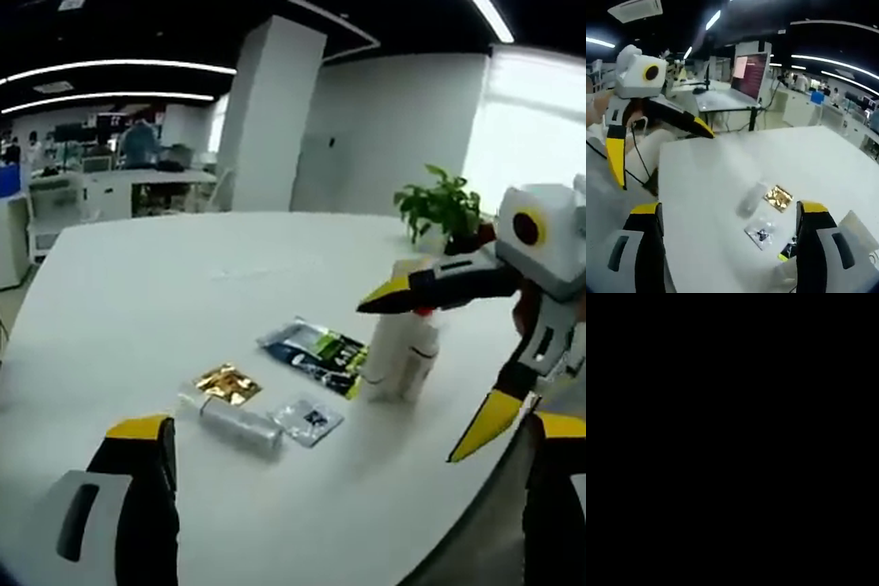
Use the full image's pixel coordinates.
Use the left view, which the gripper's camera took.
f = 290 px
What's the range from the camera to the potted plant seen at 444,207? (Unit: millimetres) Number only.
925
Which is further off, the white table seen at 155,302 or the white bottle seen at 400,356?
white table
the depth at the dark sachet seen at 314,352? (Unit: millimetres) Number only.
413
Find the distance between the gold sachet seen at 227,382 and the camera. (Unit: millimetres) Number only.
342
